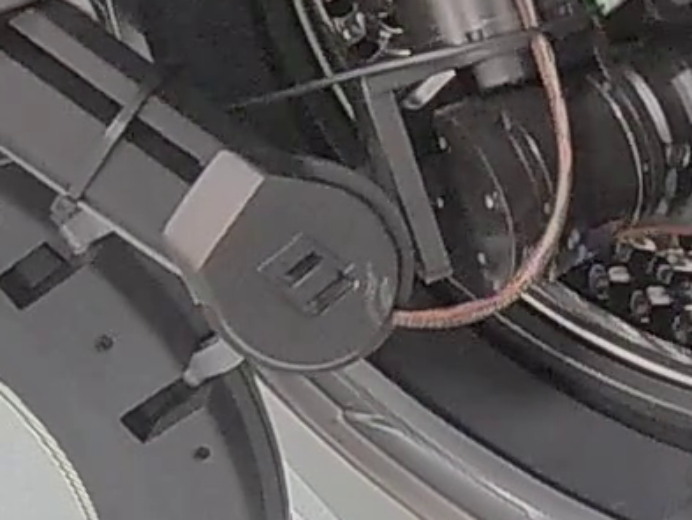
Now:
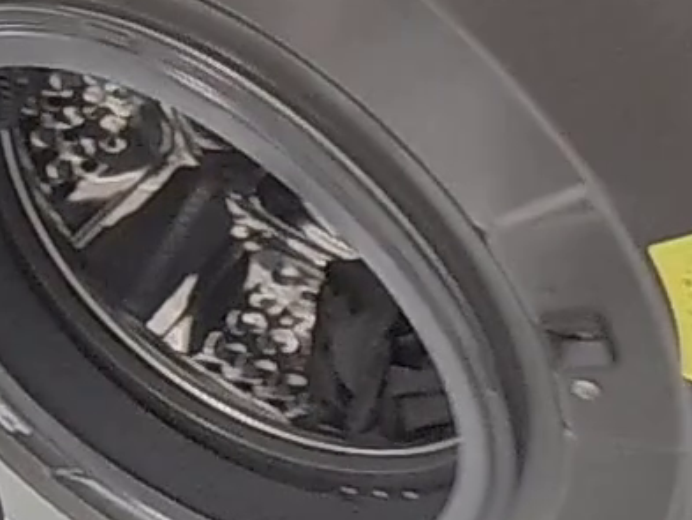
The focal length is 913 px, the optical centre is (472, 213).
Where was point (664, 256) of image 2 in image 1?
out of view
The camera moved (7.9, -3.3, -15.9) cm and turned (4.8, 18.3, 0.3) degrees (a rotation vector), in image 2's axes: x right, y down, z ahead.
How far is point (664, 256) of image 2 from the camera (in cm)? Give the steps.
In image 1: out of view, so can't triangulate
Estimated depth ≈ 24.7 cm
